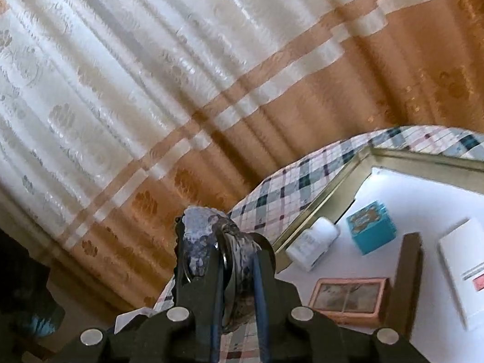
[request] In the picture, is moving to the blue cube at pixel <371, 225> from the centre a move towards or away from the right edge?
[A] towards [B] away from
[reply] [A] towards
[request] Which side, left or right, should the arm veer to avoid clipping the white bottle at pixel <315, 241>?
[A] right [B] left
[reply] [B] left
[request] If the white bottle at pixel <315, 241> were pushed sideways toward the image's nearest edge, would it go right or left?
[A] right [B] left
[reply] [A] right
